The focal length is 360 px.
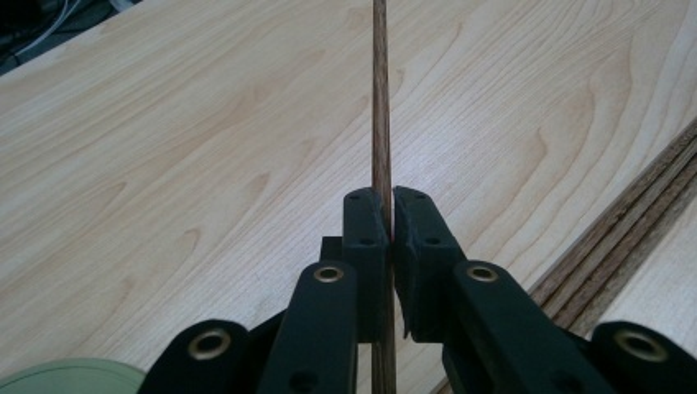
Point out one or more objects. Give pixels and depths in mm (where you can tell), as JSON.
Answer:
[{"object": "green bowl", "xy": [66, 378], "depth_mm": 164}, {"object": "dark wooden chopstick", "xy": [380, 99]}]

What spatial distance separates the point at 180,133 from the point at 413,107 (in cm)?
15.5

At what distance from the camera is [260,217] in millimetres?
200

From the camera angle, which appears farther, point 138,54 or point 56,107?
point 138,54

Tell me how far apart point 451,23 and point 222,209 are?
209 mm

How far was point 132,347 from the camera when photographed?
0.172 m

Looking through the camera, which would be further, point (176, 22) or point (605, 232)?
point (176, 22)

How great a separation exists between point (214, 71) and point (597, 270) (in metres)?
0.268

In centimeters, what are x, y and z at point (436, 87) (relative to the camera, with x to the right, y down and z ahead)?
(5.7, -7.2, 23.3)

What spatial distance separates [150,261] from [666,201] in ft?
0.883

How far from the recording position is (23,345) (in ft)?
0.583

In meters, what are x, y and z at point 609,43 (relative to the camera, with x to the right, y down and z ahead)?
(0.175, -0.104, 0.238)

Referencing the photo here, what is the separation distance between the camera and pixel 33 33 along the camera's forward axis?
1367mm

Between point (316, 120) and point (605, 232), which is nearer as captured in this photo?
point (605, 232)

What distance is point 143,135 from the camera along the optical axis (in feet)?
0.785

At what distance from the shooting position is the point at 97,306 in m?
0.184

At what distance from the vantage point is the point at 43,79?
27.7cm

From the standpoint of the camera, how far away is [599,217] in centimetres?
18.0
